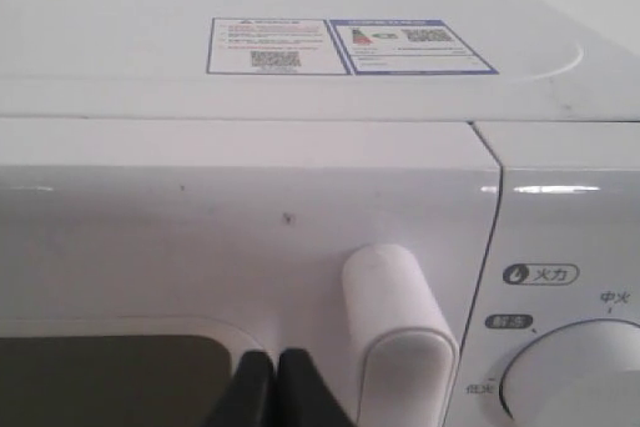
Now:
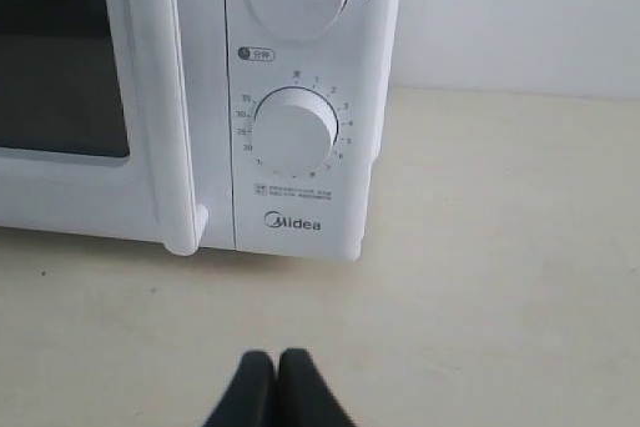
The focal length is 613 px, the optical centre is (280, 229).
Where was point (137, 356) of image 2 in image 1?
out of view
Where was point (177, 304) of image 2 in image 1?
out of view
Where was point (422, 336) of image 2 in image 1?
out of view
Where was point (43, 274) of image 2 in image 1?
out of view
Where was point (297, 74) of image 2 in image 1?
out of view
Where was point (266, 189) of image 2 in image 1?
out of view
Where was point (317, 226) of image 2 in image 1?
out of view
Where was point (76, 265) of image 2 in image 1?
out of view
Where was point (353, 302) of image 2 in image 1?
out of view
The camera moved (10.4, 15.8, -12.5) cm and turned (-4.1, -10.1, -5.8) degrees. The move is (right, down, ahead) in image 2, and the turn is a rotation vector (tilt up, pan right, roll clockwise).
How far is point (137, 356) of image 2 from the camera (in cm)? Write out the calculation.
Same point in image 1: out of view, so can't triangulate
Depth by eye ≈ 35.2 cm
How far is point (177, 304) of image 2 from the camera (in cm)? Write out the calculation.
Same point in image 1: out of view, so can't triangulate
Depth by eye ≈ 38.8 cm
